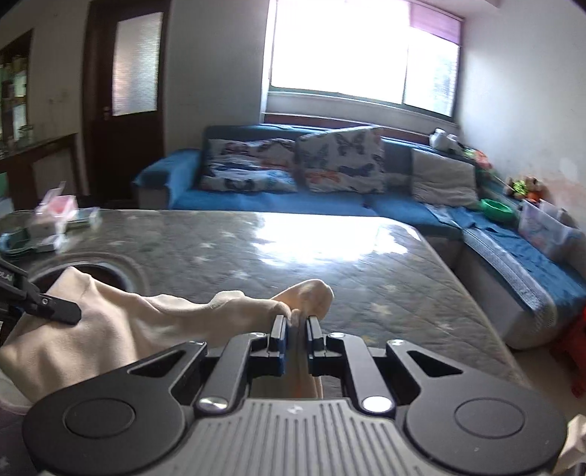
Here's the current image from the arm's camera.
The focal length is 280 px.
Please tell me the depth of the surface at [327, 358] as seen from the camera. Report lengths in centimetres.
9.1 cm

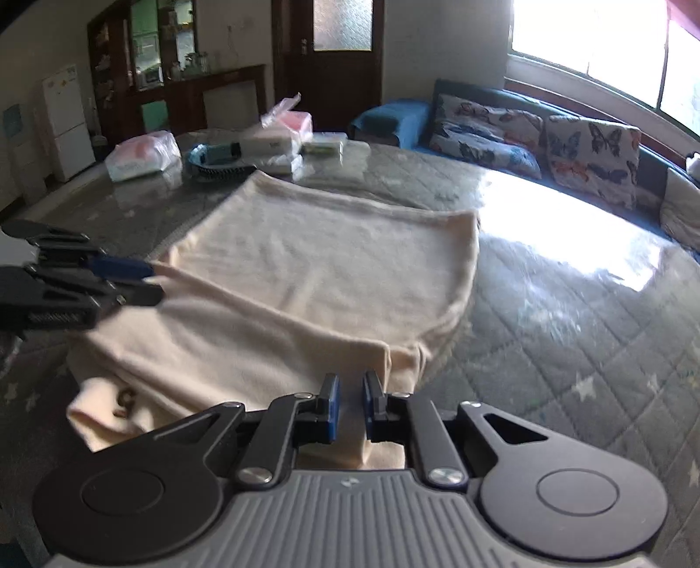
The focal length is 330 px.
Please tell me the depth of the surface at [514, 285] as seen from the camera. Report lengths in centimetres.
26.4 cm

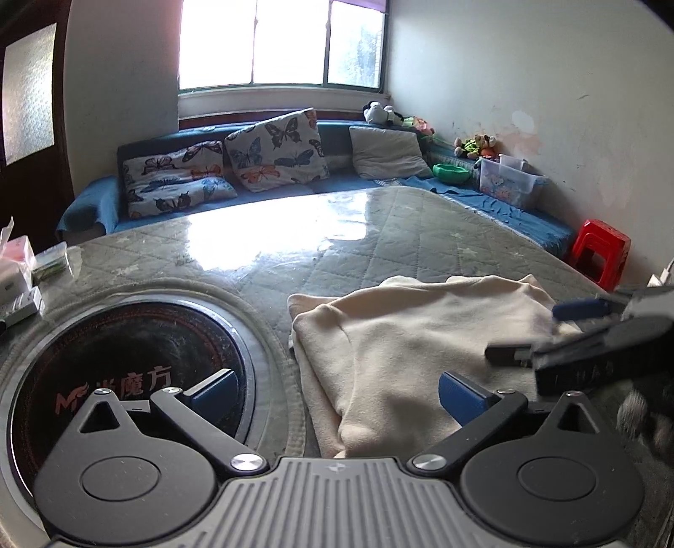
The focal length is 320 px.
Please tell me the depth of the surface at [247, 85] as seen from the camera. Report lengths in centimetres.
219.3 cm

